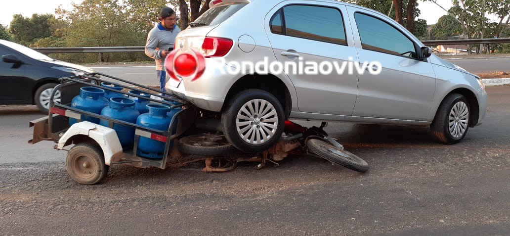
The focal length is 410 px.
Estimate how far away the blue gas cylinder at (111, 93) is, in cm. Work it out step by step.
Endpoints: (104, 95), (124, 95)
Actual span ≈ 22.6 cm
Span in the image = 124 - 104 = 20 px
Depth = focal length · actual span / span in the image = 410 · 22.6 / 20 = 463.3 cm
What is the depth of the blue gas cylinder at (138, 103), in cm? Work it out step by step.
Endpoints: (140, 91), (140, 113)
Actual span ≈ 24.8 cm
Span in the image = 113 - 91 = 22 px
Depth = focal length · actual span / span in the image = 410 · 24.8 / 22 = 462.2 cm
